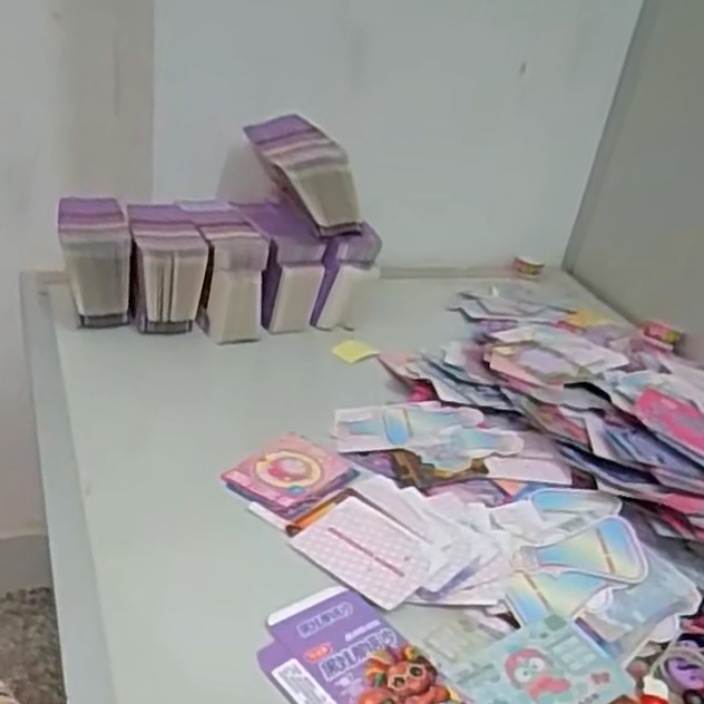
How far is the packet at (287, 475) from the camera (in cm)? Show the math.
Opposite edges: (250, 509), (336, 451)
Real size ≈ 7.7 cm
Size in the image = √((336 − 250)² + (509 − 451)²) = 104 px
Focal length ≈ 850 px
Depth = focal length × real size ÷ size in the image = 850 × 7.7 ÷ 104 = 62.9 cm
